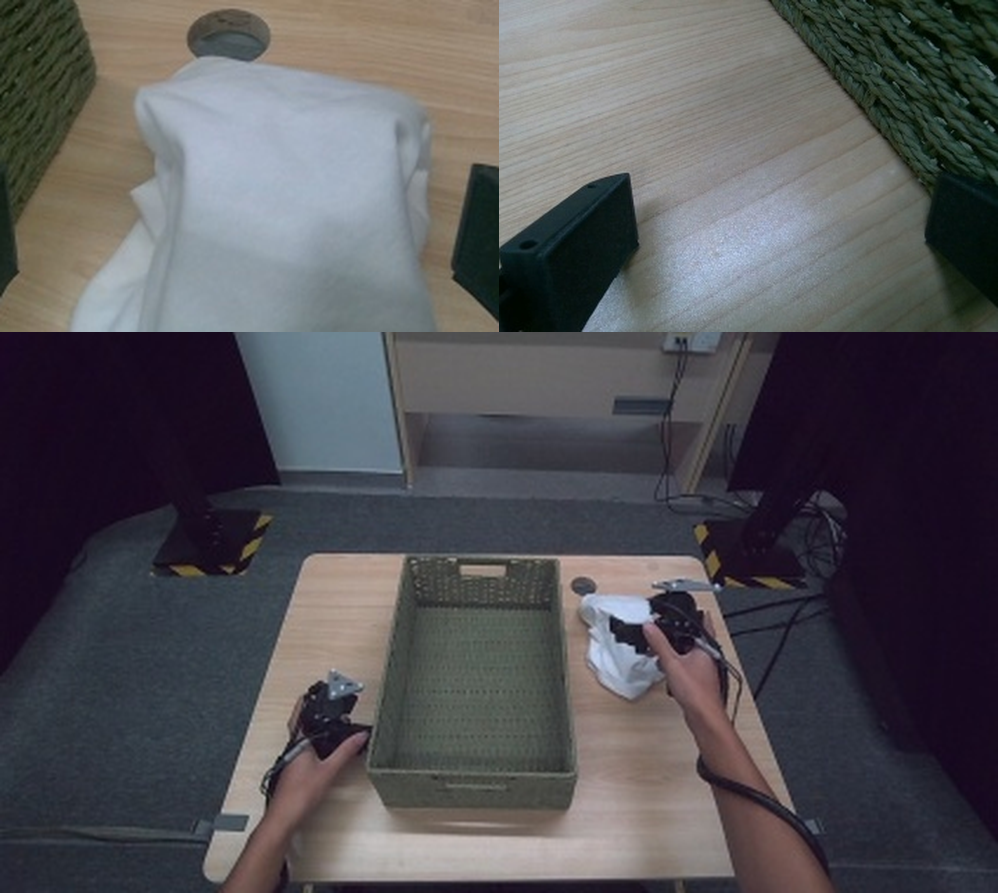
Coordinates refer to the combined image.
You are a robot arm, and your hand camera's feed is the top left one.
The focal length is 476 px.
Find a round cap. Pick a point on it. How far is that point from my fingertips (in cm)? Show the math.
Where the fingertips would meet: pixel (228, 176), depth ~ 11.2 cm
Round cap: pixel (230, 31), depth ~ 30.3 cm
Forward = object depth - fingertip depth = 30.3 - 11.2 = 19.1 cm
Right of the fingertips ~ 1.6 cm
Down from the fingertips ~ -8.1 cm
Distance = sqrt(forward**2 + right**2 + down**2) = sqrt(19.1**2 + 1.6**2 + (-8.1)**2) = 20.8 cm
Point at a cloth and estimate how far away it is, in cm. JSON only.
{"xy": [275, 248], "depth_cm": 12.5}
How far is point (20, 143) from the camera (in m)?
0.21
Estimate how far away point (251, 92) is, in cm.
16.7
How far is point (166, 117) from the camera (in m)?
0.16
